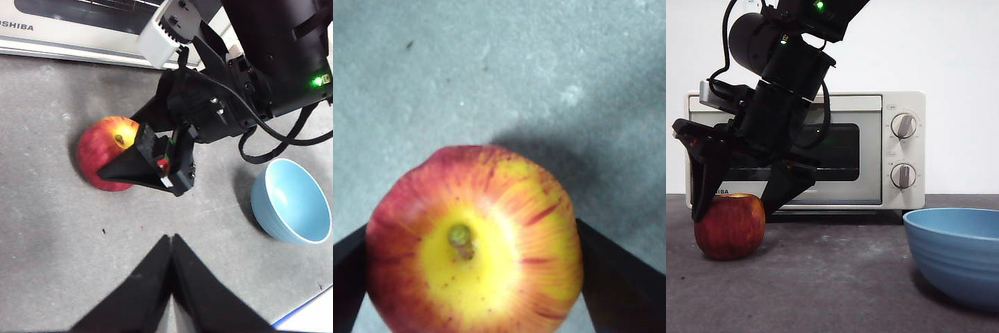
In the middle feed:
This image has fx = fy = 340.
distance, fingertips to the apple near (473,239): 0.030 m
